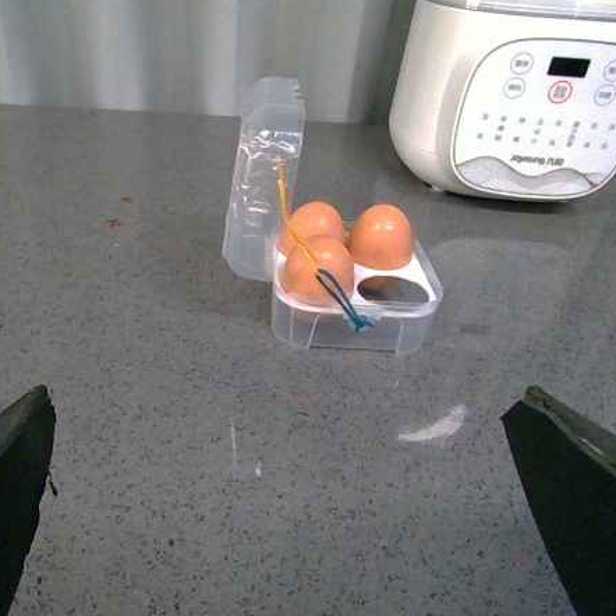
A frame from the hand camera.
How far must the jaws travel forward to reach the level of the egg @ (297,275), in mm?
200 mm
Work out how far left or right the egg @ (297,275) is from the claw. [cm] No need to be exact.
right: 3 cm
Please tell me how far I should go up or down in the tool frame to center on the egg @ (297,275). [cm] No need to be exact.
down: 8 cm
